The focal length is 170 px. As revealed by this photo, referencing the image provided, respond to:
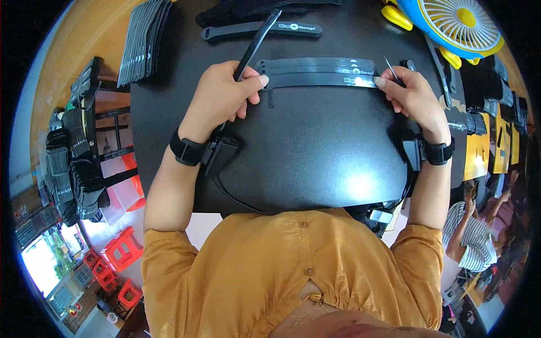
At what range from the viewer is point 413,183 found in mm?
255

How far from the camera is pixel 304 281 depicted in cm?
19.0

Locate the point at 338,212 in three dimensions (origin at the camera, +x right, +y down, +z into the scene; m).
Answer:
(0.152, 0.091, 0.380)

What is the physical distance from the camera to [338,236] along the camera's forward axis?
0.230 metres

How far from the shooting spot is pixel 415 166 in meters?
0.225

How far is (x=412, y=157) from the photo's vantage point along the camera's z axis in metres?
0.219

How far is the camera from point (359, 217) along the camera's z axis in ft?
1.559

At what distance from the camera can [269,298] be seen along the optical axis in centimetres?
16.7

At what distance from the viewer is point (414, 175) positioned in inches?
9.81

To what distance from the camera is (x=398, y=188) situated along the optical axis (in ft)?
0.890

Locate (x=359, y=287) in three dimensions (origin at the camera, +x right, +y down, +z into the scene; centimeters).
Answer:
(10.8, 14.4, 16.4)
